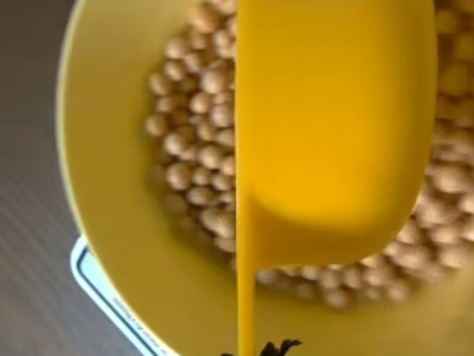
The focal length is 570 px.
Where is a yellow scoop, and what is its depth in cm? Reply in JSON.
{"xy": [337, 51], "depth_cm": 8.6}
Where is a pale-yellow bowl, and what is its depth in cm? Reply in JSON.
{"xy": [379, 351], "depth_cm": 14.2}
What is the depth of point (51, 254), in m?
0.275
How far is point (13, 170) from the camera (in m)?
0.275
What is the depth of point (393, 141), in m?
0.089
